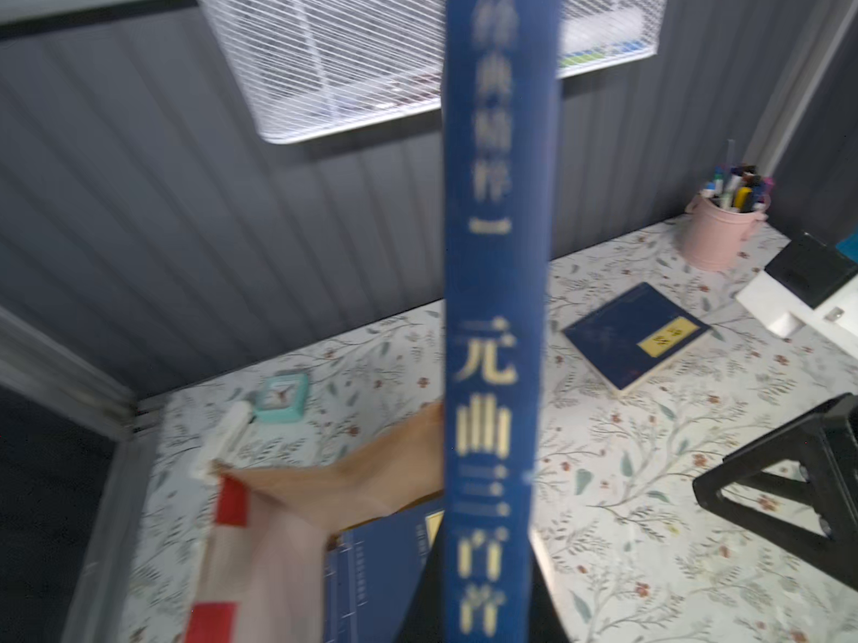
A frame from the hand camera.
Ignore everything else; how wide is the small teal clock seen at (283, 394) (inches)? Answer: Around 2.8 in.
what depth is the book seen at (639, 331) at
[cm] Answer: Around 57.7 cm.
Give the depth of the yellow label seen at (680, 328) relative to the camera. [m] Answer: Around 0.569 m.
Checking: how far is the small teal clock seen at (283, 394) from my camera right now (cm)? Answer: Around 54.4 cm.
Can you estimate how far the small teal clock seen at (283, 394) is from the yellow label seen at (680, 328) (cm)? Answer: Around 60.8 cm.
